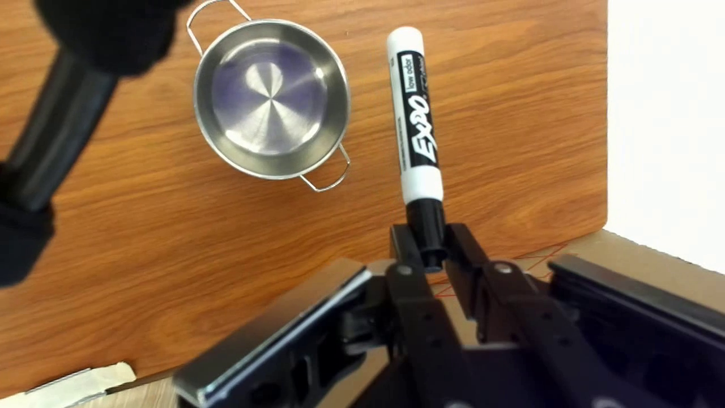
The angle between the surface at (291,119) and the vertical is 87°.
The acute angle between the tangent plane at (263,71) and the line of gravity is 63°.
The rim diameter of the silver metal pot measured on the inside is 9.2 centimetres.
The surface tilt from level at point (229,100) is 39°.
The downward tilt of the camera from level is 69°.
